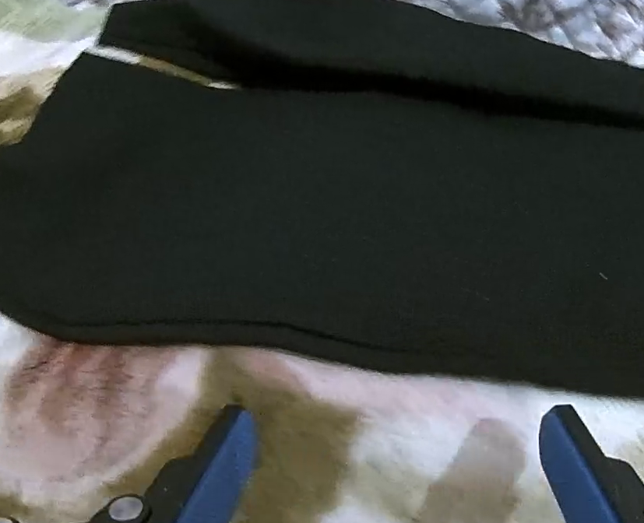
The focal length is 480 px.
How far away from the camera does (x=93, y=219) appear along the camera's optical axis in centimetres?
16.8

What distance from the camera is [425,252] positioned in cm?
16.2

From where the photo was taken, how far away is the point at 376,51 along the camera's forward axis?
23.3 centimetres

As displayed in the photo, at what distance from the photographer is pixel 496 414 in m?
0.12

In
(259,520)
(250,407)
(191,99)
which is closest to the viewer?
(259,520)

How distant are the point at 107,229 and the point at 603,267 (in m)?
0.18

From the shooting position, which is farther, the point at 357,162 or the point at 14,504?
the point at 357,162

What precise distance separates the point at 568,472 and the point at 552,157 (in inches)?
6.34

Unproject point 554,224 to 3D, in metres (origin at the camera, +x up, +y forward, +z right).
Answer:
(0.015, 0.171, 0.089)

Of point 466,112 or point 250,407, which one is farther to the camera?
point 466,112

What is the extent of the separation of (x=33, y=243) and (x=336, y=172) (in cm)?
12.3

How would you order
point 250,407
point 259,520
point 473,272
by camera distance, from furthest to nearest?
point 473,272
point 250,407
point 259,520

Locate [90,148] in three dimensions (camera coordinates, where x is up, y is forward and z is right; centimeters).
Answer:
(4.9, 18.7, -10.1)

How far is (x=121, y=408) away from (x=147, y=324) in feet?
0.09

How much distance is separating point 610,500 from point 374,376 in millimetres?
76

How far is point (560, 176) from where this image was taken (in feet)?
0.63

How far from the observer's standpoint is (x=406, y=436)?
0.12 meters

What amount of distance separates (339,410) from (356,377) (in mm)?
11

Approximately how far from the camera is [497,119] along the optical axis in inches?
8.80

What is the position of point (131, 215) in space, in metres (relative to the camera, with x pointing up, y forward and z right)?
(0.017, 0.170, -0.072)

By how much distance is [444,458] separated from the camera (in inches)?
4.56

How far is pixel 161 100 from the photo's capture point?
0.21 meters

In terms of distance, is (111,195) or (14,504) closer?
(14,504)
